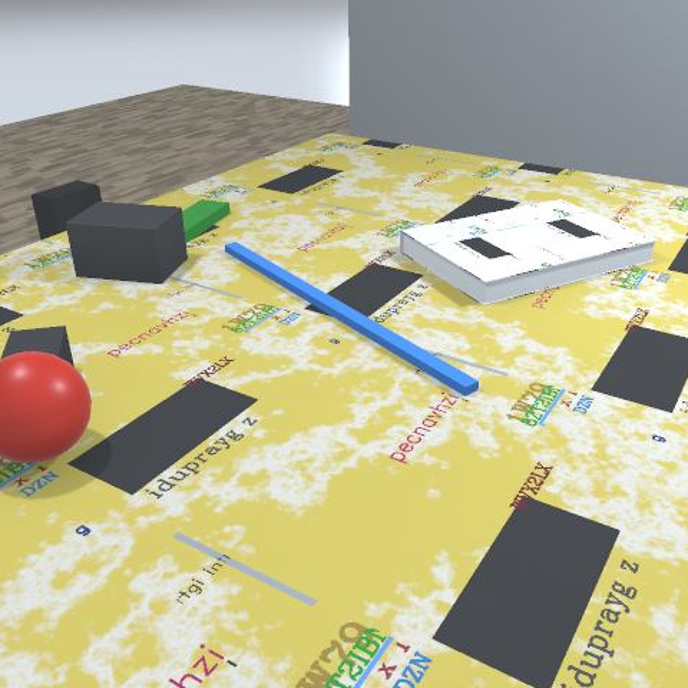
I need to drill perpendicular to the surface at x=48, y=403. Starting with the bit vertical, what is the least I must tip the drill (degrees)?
61°
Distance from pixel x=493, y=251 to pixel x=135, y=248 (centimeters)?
27.7 cm
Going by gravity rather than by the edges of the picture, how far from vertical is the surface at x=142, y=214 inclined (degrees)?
90°
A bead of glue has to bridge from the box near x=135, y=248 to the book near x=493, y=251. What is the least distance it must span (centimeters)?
17.9 cm
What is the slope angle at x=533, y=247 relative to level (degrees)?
0°
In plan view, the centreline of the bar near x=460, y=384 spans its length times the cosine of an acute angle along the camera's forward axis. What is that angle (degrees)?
37°
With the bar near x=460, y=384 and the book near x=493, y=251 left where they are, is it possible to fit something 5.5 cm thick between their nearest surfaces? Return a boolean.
true
